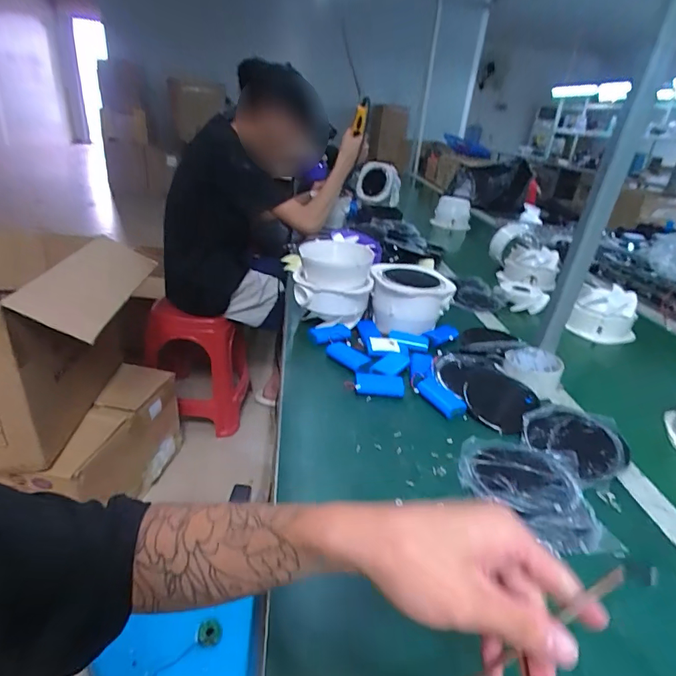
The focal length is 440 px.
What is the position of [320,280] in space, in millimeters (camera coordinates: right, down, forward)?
(-30, -102, 771)

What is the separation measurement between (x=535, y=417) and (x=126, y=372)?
121.2 centimetres

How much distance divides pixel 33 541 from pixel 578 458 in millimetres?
533

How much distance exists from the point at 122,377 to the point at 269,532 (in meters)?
1.216

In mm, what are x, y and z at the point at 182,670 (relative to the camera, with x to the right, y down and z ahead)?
(-206, 439, 578)

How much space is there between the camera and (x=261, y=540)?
0.279m

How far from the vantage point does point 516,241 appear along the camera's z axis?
1253 millimetres

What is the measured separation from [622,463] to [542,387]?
0.513ft

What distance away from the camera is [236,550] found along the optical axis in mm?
287

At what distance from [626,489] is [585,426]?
8.4 cm

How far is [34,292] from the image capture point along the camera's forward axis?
4.214ft

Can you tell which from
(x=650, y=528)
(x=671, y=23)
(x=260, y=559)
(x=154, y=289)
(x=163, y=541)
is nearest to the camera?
(x=260, y=559)

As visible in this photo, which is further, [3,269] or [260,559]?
[3,269]

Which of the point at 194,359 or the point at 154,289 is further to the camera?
the point at 154,289

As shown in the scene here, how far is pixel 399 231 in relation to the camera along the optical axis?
1.270 meters

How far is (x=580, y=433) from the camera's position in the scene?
0.548m

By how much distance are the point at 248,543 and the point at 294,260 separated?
3.197 feet

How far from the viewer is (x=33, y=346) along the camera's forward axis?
0.911 m

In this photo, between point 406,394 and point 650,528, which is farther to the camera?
point 406,394

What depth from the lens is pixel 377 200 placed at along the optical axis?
1985 millimetres

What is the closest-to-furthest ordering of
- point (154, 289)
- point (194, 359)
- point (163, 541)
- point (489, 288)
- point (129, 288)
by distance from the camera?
1. point (163, 541)
2. point (489, 288)
3. point (129, 288)
4. point (194, 359)
5. point (154, 289)

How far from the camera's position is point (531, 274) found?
47.54 inches

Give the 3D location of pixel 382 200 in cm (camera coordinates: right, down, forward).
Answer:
(19.8, -61.1, 195.0)
